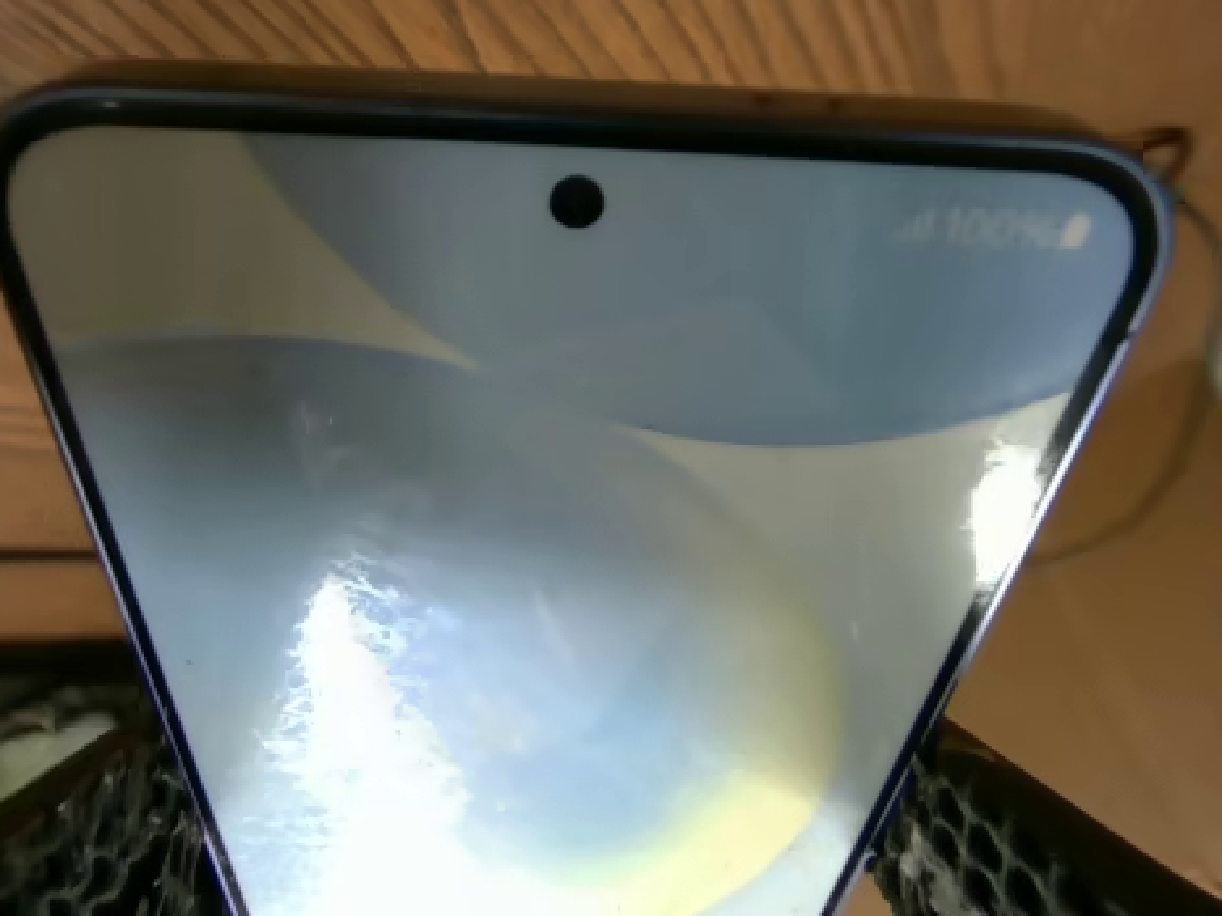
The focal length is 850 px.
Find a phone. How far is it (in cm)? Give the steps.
Pixel: (571, 380)
Endpoints: (76, 482), (1038, 523)
Size in pixels = √((1038 − 76)² + (523 − 482)²) = 963 px
Physical size ≈ 7.6 cm
Distance from the camera = focal length × physical size ÷ size in pixels = 850 × 7.6 ÷ 963 = 6.7 cm
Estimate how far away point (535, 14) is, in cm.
17.6
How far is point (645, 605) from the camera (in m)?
0.07
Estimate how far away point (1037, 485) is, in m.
0.07
